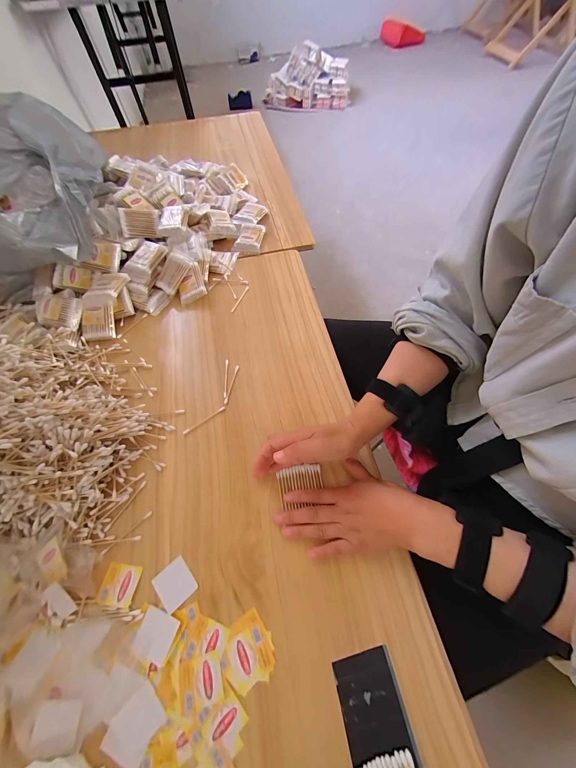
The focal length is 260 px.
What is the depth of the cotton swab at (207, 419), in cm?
39.5
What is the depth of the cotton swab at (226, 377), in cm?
42.5
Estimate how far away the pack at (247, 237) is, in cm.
58.8
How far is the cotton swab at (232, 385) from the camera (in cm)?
42.1
